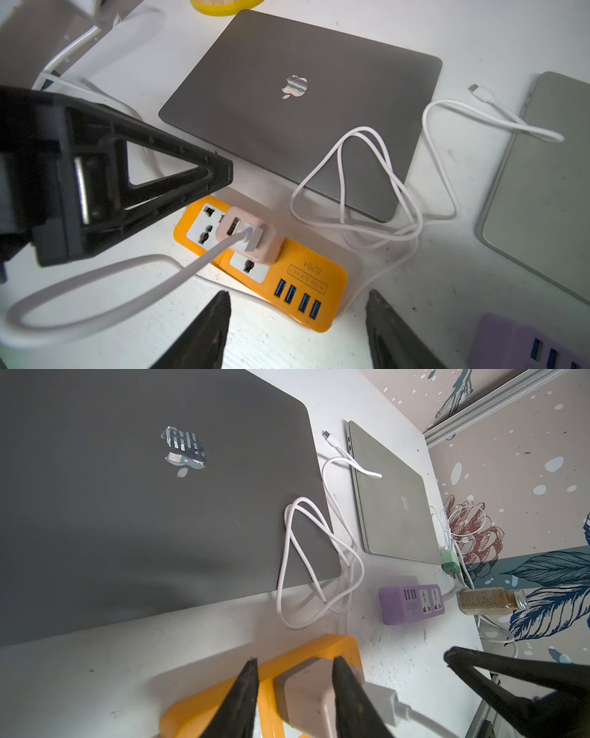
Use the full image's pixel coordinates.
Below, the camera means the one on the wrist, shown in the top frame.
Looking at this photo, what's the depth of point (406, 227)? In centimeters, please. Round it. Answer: 20 cm
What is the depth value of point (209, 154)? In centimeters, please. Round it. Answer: 12 cm
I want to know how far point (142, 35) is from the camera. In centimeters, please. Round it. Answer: 34 cm
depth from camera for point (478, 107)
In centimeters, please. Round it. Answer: 24 cm
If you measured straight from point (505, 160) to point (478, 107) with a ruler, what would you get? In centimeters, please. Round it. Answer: 7 cm
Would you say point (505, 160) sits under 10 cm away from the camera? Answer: no
